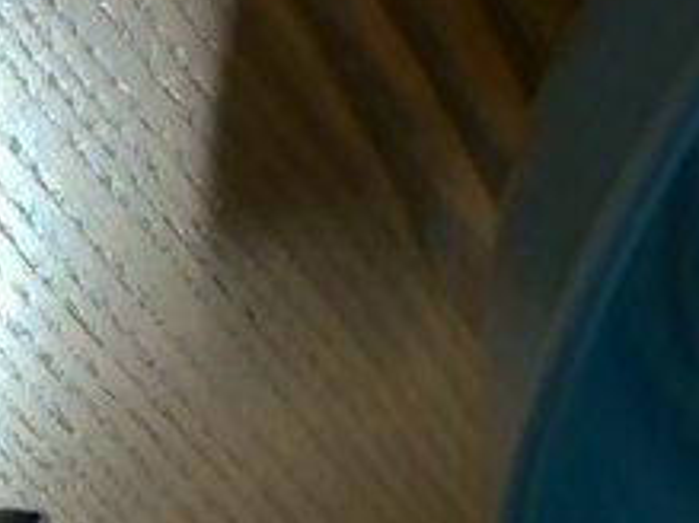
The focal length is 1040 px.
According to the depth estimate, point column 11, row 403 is 13.7 centimeters from the camera.
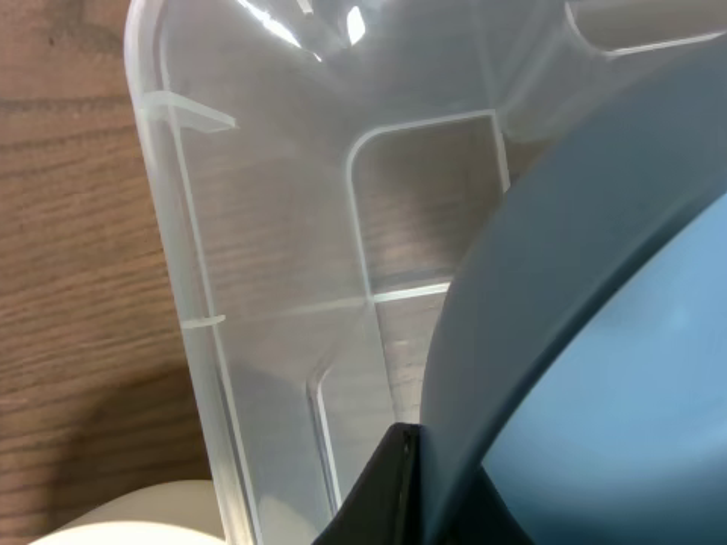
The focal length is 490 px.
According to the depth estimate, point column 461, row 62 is 21.3 centimeters from the camera.
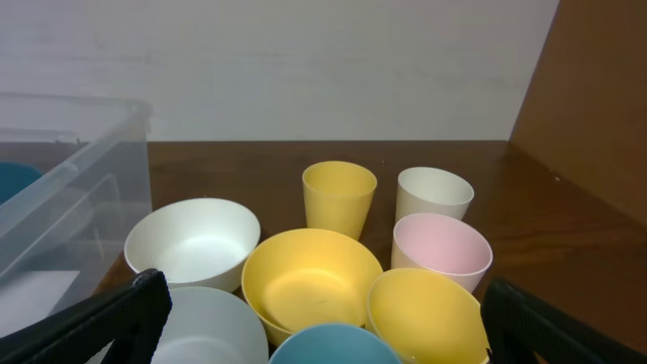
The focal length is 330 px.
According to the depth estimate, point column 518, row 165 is 60.7 centimeters from the camera.
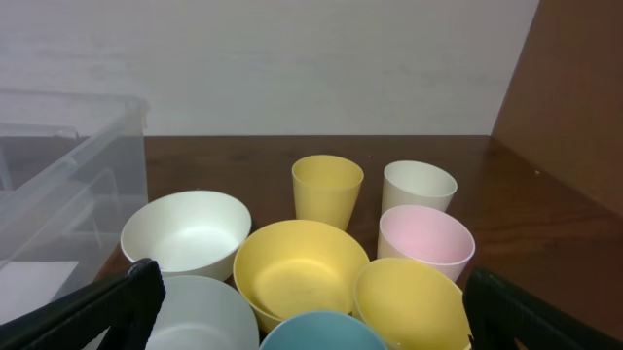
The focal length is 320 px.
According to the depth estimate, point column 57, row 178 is 22.4 centimeters from the camera.
